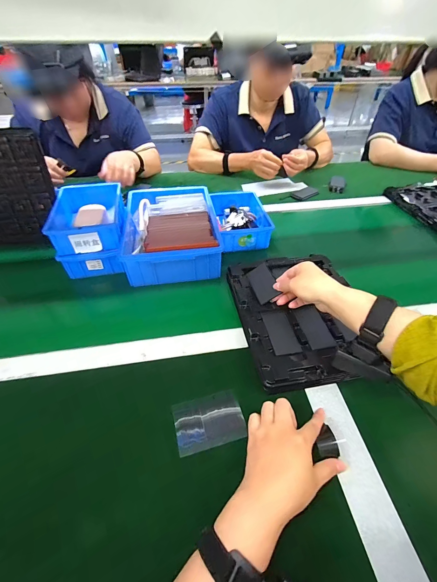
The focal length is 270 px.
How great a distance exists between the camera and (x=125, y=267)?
528mm

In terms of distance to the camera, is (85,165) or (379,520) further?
(85,165)

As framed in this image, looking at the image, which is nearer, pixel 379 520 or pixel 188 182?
pixel 379 520

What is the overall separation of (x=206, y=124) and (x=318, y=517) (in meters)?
1.120

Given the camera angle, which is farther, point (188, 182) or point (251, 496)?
point (188, 182)

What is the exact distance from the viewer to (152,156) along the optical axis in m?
0.944

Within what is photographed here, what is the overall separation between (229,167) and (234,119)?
208mm

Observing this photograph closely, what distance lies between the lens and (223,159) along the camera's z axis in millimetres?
950

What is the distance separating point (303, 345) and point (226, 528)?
25.7 centimetres

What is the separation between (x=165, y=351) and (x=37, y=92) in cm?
80.4

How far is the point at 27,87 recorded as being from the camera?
700 mm

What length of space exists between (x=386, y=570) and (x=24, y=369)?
1.747 ft

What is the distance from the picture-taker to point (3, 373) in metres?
0.422

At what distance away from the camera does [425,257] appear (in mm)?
737

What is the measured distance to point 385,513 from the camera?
30.1 cm

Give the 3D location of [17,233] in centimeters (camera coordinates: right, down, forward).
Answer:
(-50.4, -14.3, 67.4)

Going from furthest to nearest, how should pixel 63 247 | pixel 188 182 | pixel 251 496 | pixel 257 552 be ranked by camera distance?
pixel 188 182 > pixel 63 247 > pixel 251 496 > pixel 257 552

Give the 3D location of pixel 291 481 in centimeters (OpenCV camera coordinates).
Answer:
(7.5, 19.7, 27.8)

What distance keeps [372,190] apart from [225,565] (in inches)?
43.60

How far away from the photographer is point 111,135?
0.970 metres

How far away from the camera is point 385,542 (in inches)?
11.19

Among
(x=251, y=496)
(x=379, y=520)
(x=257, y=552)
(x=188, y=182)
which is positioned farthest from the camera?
(x=188, y=182)

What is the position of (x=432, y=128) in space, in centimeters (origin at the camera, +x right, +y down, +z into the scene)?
(85.2, -64.7, 107.1)
